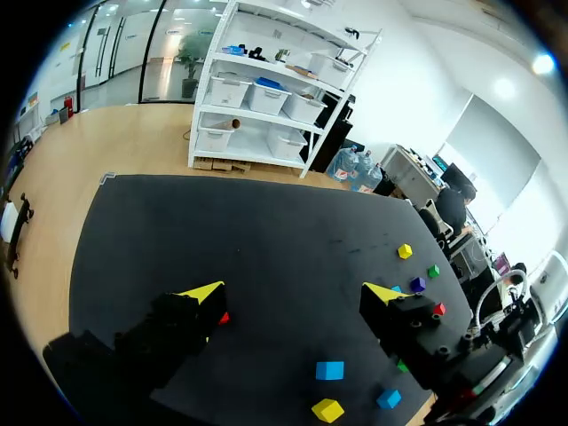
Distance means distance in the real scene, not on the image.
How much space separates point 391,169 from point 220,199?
10.820ft

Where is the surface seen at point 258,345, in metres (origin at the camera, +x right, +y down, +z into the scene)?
(-0.047, 0.180, 0.213)

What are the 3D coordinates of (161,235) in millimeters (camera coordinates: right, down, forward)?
(-219, 31, 255)

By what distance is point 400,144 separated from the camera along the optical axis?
8.508ft

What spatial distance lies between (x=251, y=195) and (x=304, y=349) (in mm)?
321

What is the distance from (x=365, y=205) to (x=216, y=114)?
4.638 feet

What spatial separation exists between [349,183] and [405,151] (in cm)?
132.3

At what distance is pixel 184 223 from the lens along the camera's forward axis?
291 mm

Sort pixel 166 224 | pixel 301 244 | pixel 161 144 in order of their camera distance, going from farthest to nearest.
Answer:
pixel 161 144 > pixel 301 244 > pixel 166 224

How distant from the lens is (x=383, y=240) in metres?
0.498

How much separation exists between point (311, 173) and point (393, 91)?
172.8cm

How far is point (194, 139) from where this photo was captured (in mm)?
1236

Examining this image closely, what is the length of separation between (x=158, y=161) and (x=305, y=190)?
1519 millimetres

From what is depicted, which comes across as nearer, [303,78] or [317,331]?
[317,331]

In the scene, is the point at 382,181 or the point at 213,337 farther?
the point at 382,181

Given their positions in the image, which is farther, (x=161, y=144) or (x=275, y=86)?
(x=161, y=144)

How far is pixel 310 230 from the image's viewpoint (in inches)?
16.04

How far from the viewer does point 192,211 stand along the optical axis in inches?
12.32

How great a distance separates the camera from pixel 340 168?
2029 millimetres

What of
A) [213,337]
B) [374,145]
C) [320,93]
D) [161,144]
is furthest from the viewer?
[374,145]

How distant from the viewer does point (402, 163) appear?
2848 mm

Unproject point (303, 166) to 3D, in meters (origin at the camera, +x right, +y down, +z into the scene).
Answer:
(0.115, -0.507, 1.826)

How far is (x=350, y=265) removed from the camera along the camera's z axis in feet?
1.255
